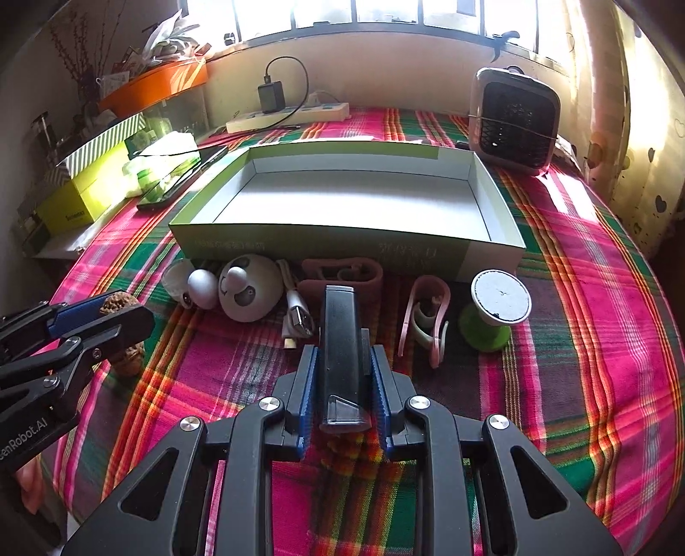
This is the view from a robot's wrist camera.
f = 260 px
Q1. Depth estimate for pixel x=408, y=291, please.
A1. Measured from the camera, pixel x=408, y=291 is 156 mm away.

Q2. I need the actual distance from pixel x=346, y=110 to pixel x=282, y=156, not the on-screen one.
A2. Going straight from pixel x=346, y=110 to pixel x=282, y=156 covers 270 mm.

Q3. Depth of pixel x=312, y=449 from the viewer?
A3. Pixel x=312, y=449 has a depth from the camera of 102 mm.

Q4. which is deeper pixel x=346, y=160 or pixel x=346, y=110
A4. When pixel x=346, y=160 and pixel x=346, y=110 are compared by camera distance, the farther is pixel x=346, y=110.

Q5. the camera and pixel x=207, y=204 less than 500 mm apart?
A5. yes

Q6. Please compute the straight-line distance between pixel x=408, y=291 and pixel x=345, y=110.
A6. As the crow flies, pixel x=408, y=291 to pixel x=345, y=110 is 433 mm.

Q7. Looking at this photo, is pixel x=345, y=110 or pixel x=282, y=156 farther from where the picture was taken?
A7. From the camera's viewpoint, the farther of pixel x=345, y=110 and pixel x=282, y=156 is pixel x=345, y=110.

